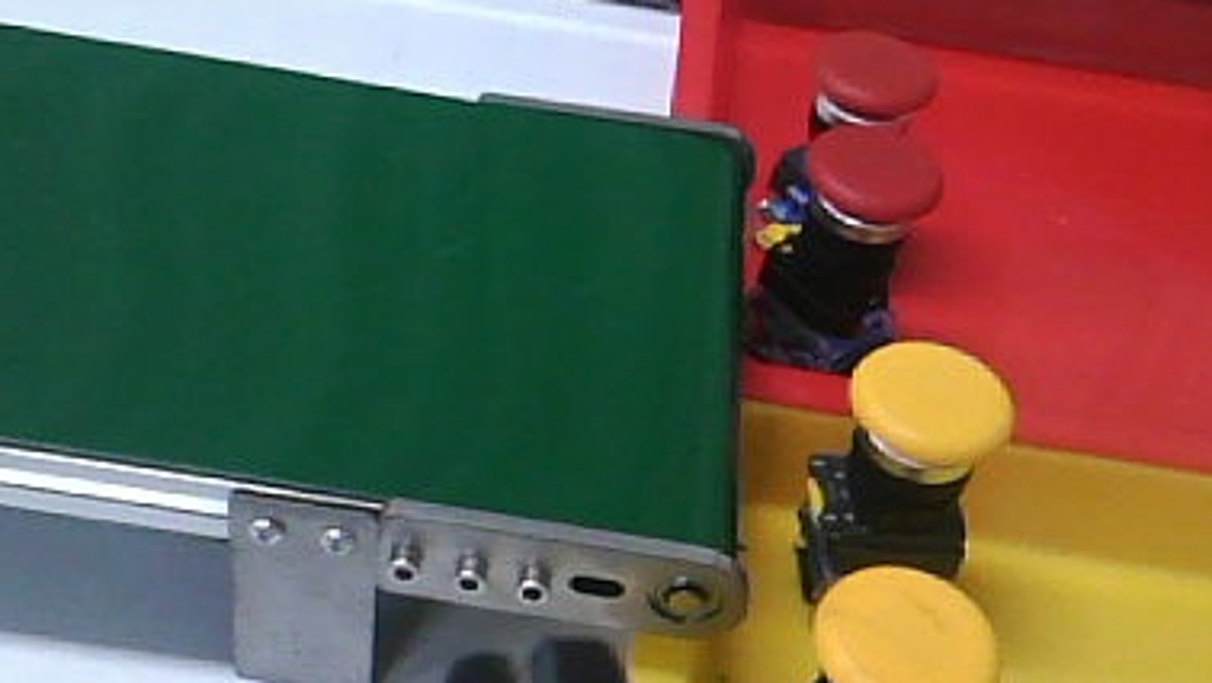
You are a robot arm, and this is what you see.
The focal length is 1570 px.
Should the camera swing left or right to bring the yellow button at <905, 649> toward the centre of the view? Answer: right
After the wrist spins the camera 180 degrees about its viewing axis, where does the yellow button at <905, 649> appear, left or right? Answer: left
